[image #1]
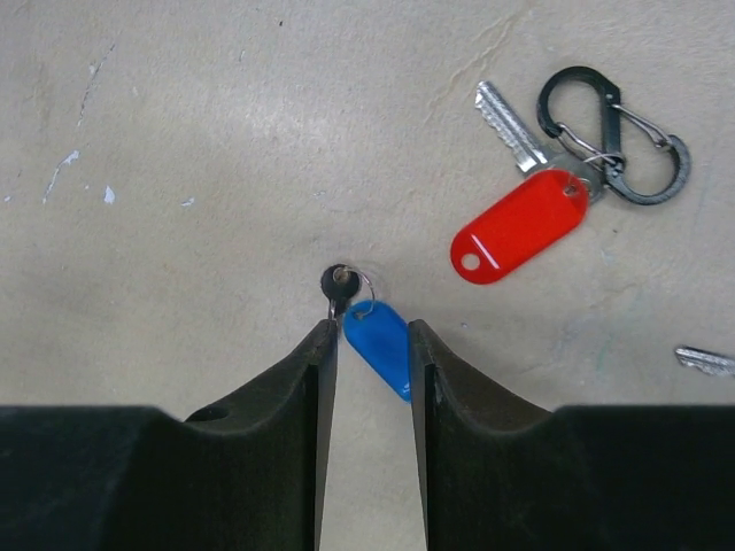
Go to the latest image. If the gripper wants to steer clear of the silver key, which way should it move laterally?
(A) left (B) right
A
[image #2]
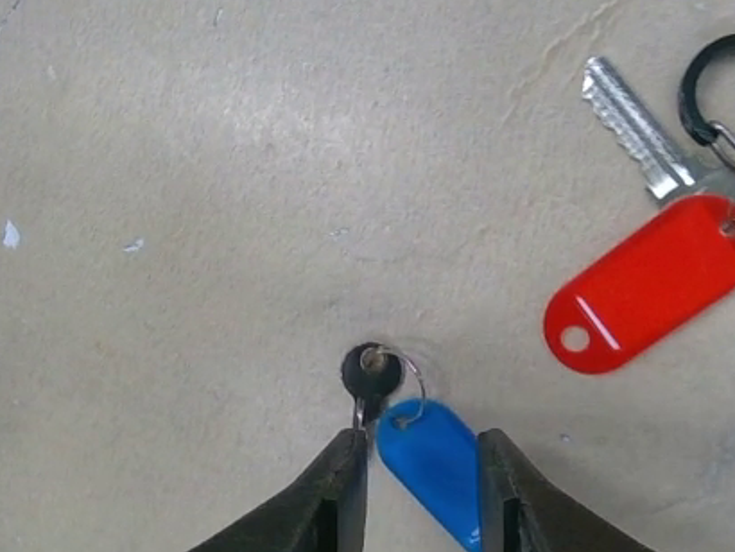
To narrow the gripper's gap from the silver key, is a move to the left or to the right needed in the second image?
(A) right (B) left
A
